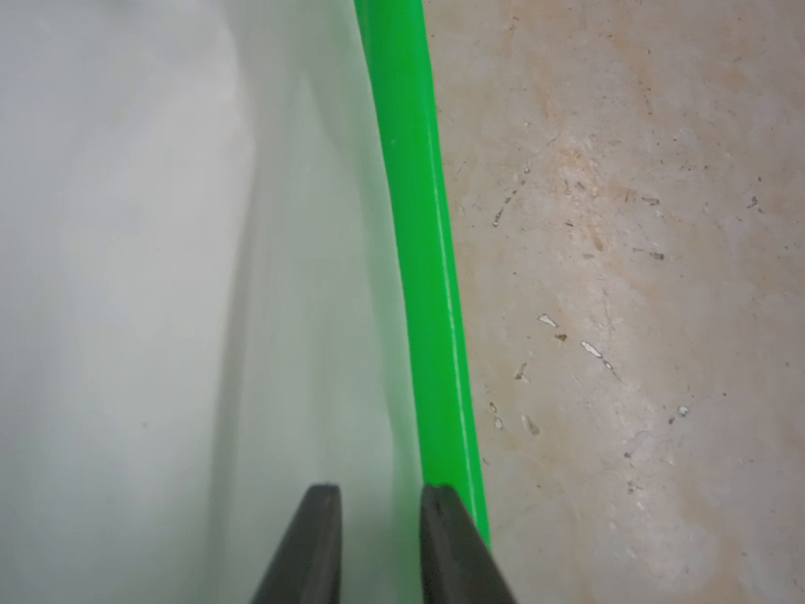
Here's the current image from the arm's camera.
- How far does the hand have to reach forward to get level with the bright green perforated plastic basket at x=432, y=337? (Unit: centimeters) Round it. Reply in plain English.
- The bright green perforated plastic basket: 3 centimeters.
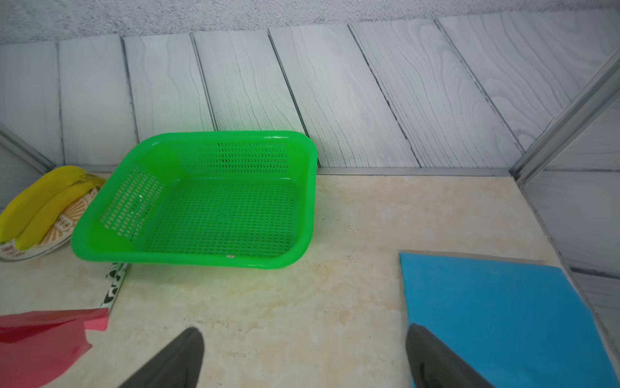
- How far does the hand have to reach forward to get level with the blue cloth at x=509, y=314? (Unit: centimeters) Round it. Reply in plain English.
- The blue cloth: 15 centimeters.
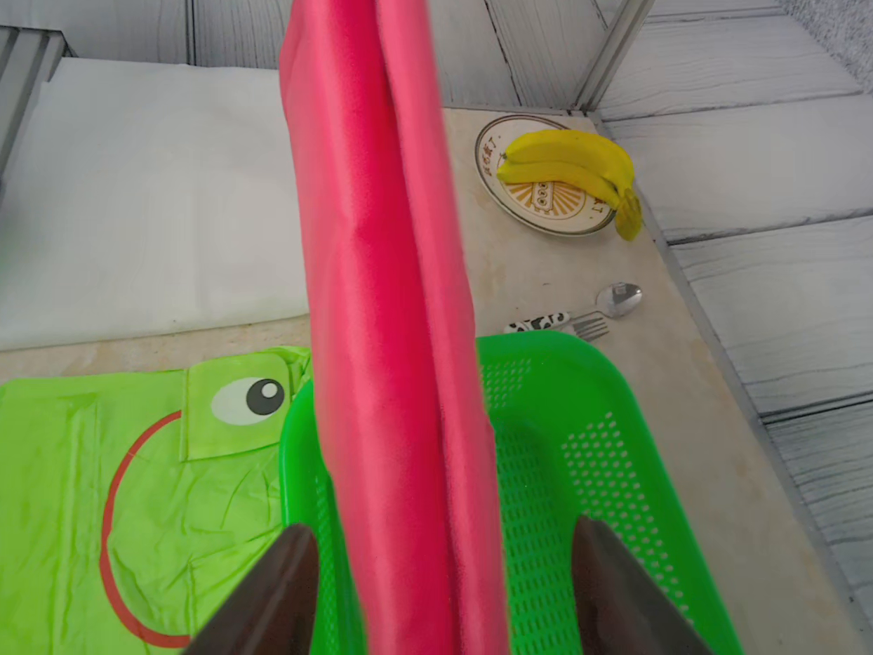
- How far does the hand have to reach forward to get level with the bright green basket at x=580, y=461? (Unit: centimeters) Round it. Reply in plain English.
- The bright green basket: 22 centimeters.
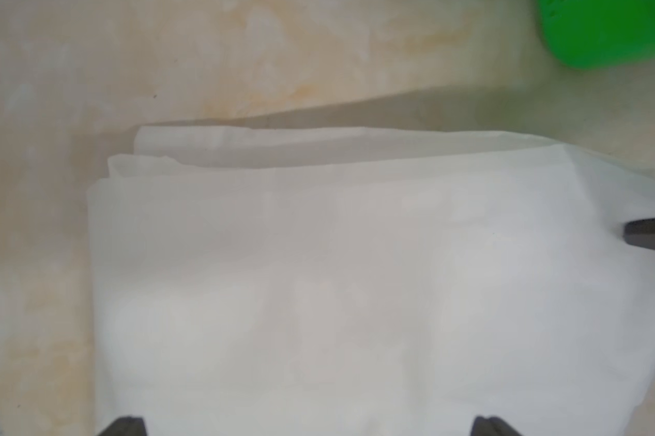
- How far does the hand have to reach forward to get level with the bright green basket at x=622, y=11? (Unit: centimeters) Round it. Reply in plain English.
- The bright green basket: 14 centimeters.
